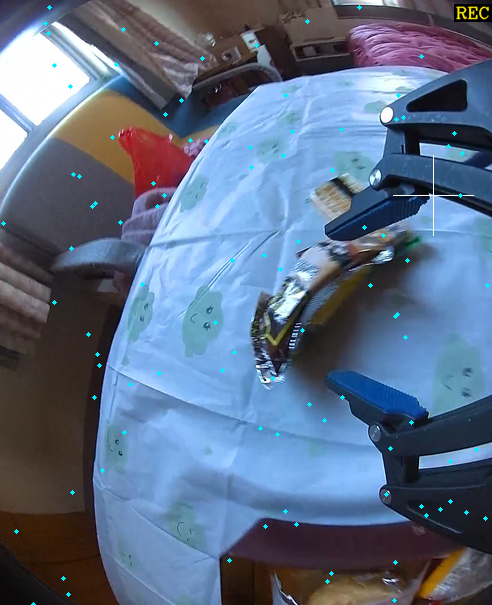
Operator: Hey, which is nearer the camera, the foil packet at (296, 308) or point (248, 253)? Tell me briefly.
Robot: I'd say the foil packet at (296, 308).
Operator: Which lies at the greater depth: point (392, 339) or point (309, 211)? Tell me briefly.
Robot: Point (309, 211) sits farther back.
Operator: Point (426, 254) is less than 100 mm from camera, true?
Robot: no
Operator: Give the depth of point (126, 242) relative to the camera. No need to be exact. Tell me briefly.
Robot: The depth is 435 mm.
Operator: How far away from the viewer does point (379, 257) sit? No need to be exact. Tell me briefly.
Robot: Depth: 132 mm.
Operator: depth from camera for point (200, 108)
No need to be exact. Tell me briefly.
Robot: Somewhere near 977 mm.
